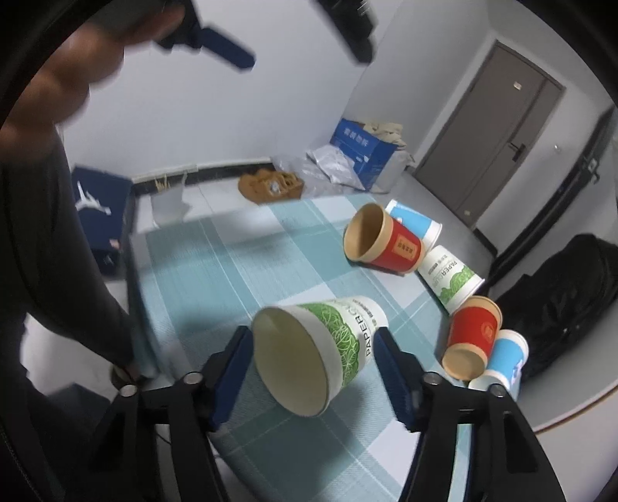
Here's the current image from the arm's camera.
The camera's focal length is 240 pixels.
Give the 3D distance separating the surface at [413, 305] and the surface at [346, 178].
Taking depth into account, the surface at [413, 305] and the surface at [346, 178] are 93.7 centimeters apart.
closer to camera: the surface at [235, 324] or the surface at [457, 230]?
Between the surface at [235, 324] and the surface at [457, 230], the one more in the foreground is the surface at [235, 324].
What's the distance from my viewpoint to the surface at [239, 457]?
The depth at the surface at [239, 457] is 10.4 centimeters.
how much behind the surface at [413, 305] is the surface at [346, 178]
The surface at [346, 178] sits deeper in the scene than the surface at [413, 305], by 81.1 centimeters.
